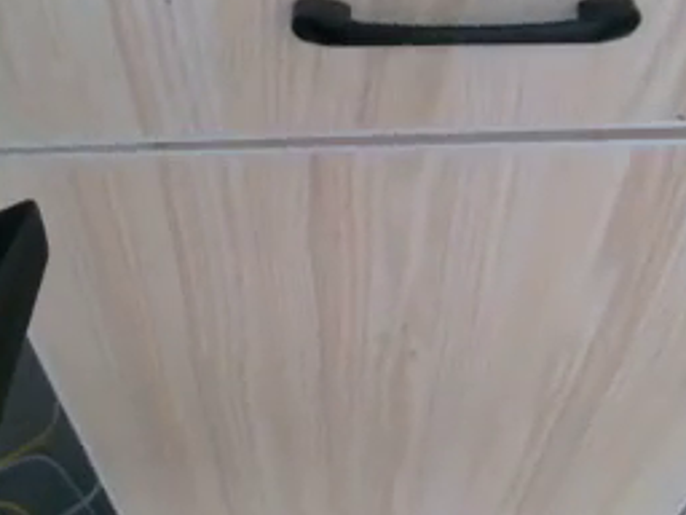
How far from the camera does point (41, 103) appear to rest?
0.38m

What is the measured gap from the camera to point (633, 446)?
24.58 inches

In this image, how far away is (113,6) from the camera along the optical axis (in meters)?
0.34

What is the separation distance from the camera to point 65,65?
14.38 inches

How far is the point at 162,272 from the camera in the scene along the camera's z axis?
475 millimetres

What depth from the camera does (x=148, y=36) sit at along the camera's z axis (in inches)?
13.99
